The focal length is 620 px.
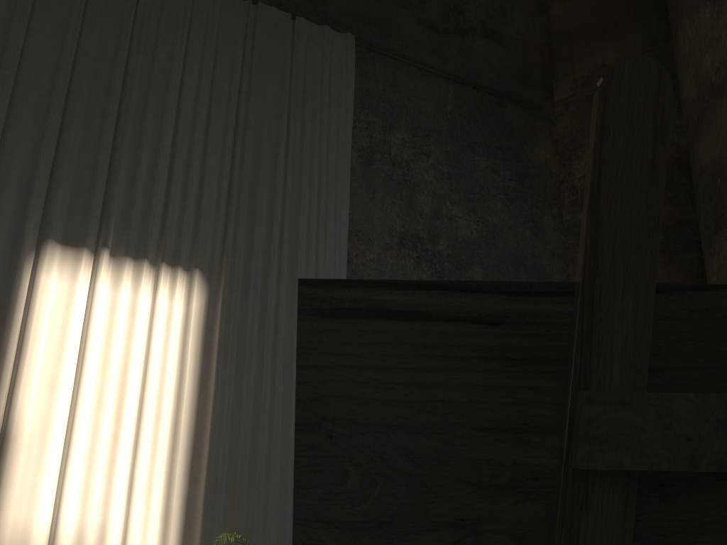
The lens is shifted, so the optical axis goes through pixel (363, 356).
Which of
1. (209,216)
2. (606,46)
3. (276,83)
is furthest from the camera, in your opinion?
(606,46)

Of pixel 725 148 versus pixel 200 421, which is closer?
pixel 200 421

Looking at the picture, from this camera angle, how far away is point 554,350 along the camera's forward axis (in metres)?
0.40

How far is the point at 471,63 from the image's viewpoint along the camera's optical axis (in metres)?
10.5

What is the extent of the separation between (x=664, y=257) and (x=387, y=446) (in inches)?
411

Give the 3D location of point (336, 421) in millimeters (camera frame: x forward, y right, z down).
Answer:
(405, -17, 42)

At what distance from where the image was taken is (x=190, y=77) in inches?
316

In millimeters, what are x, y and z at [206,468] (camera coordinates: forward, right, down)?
(6798, -1706, 1212)

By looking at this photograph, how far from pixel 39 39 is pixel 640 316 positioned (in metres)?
8.80

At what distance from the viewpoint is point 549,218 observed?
10.4 m

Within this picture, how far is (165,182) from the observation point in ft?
24.9

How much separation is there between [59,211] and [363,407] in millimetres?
7493

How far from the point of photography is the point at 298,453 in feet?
1.33

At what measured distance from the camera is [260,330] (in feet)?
24.8

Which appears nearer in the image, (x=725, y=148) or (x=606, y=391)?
(x=606, y=391)

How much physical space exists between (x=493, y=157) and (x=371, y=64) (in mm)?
2416

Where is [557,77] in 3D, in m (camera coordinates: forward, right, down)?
(11.25, 3.50, -5.03)

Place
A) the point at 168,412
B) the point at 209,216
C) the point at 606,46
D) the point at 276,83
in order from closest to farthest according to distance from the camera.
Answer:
the point at 168,412, the point at 209,216, the point at 276,83, the point at 606,46

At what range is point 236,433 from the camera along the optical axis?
7.09 meters

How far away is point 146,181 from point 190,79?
163 cm

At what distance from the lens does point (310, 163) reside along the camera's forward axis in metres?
8.45

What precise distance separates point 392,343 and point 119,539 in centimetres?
675

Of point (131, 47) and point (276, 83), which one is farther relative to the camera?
point (276, 83)
